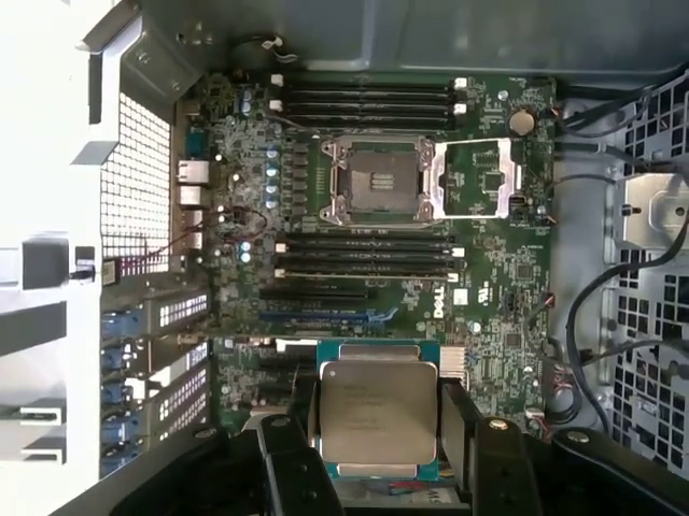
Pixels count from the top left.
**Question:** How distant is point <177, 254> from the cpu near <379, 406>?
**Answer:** 236 mm

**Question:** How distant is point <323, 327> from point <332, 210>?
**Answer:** 98 mm

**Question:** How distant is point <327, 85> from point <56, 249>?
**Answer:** 281 mm

